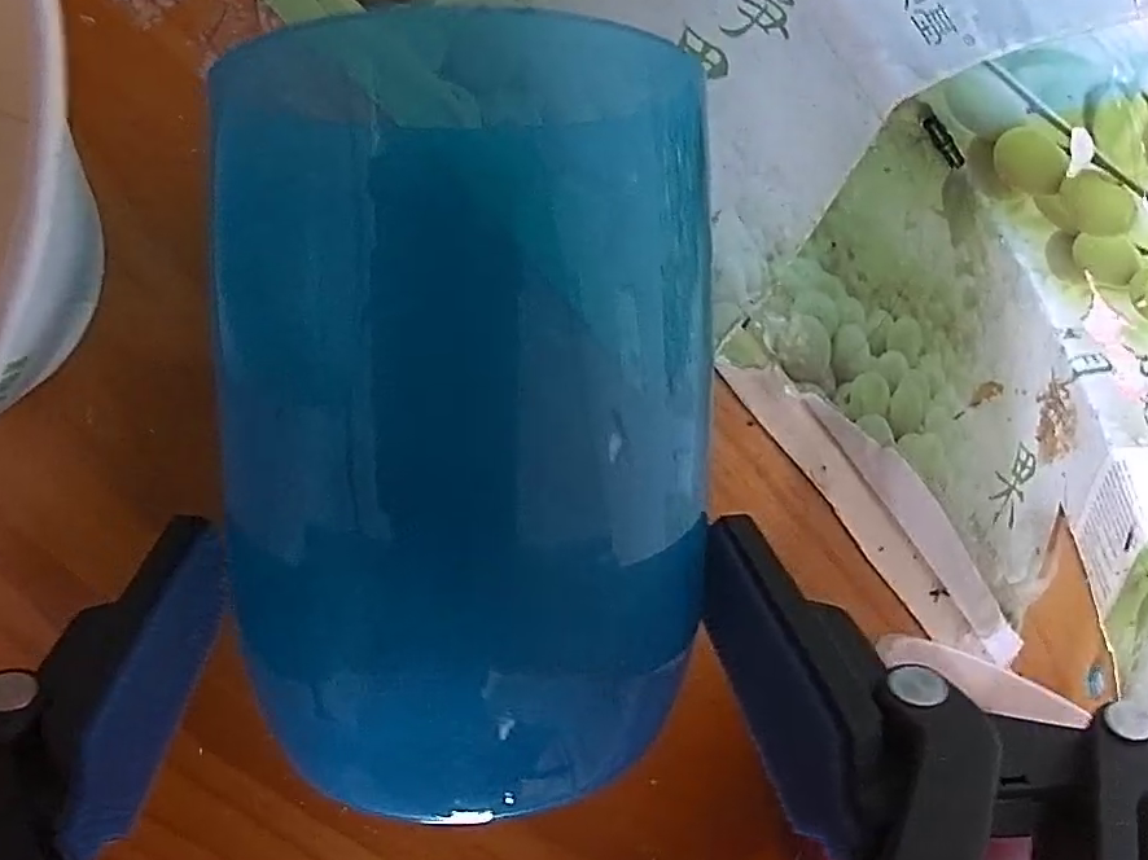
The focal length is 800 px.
What gripper opening do I need for the translucent blue cup?
A gripper closing on the translucent blue cup needs an opening of about 6.1 centimeters.
